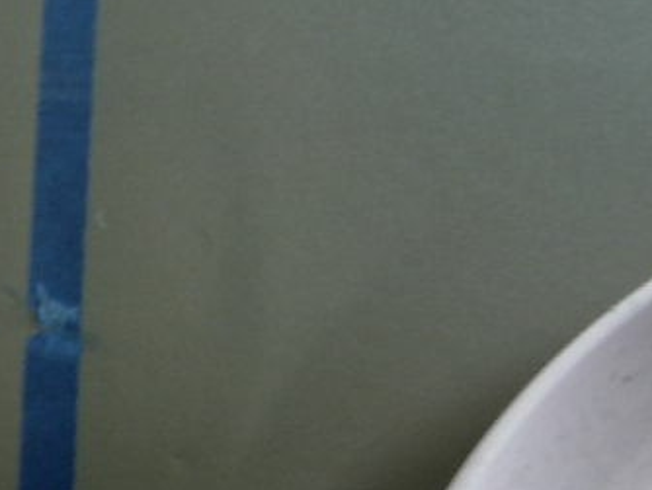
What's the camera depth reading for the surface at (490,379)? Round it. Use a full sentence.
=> The estimated depth of the surface at (490,379) from the camera is 17cm.
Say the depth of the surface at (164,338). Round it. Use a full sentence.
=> The surface at (164,338) has a depth from the camera of 17cm.
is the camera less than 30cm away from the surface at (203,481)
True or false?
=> True.
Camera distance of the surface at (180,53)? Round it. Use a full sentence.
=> From the lens, the surface at (180,53) is about 17cm away.
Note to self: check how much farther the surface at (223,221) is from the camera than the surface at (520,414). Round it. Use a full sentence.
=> From the camera, the surface at (223,221) is more distant than the surface at (520,414) by 3cm.
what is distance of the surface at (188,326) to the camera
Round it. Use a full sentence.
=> The surface at (188,326) is at a depth of 17cm.
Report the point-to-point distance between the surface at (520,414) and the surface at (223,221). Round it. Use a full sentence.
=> The distance of the surface at (520,414) from the surface at (223,221) is about 7cm.
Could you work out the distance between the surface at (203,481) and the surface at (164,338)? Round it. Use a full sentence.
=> distance from the surface at (203,481) to the surface at (164,338) is roughly 3cm
